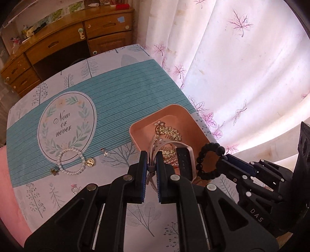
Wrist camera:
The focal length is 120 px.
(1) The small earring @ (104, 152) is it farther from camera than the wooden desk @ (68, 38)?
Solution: no
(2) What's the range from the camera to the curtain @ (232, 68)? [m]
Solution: Maybe 0.246 meters.
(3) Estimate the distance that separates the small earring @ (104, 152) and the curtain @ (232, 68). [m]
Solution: Roughly 0.386 meters in a straight line.
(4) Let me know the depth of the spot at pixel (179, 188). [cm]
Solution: Close to 6.5 centimeters.
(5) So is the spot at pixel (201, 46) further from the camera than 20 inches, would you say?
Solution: no
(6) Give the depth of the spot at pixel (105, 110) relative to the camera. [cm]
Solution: Depth: 27.6 centimeters.
